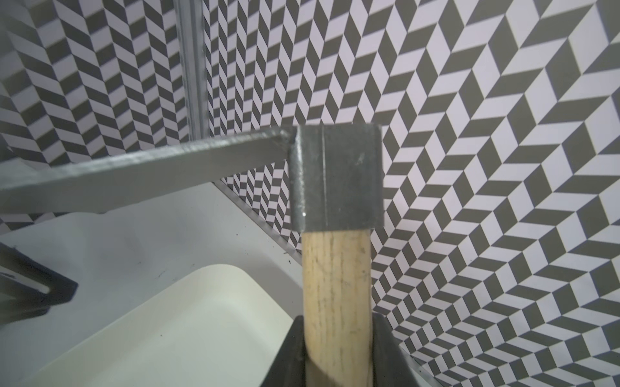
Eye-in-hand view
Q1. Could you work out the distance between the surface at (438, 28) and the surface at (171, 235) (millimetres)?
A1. approx 505 mm

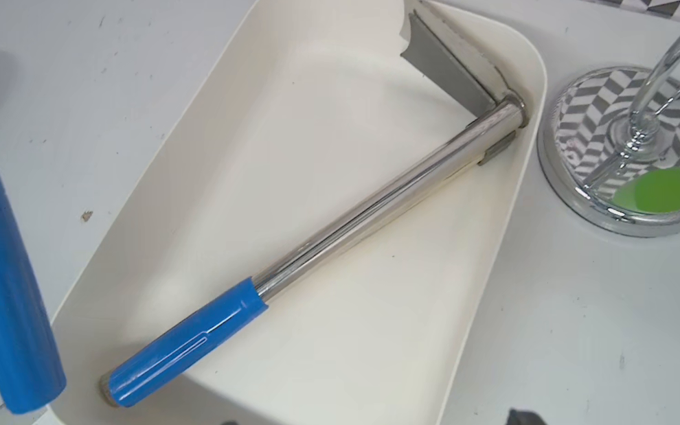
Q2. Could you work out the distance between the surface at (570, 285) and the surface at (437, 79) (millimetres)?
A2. approx 186 mm

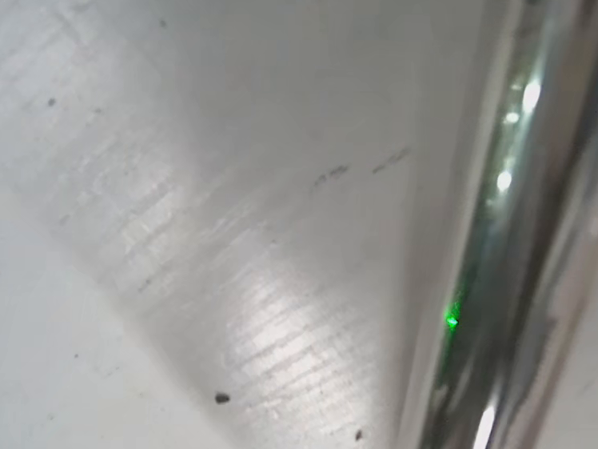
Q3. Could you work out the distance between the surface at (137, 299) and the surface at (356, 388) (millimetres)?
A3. approx 48 mm

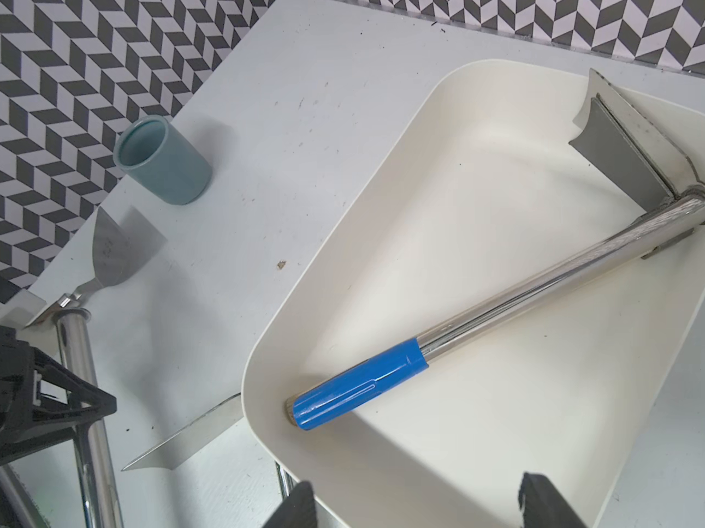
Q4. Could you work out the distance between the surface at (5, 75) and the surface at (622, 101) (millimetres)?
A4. approx 696 mm

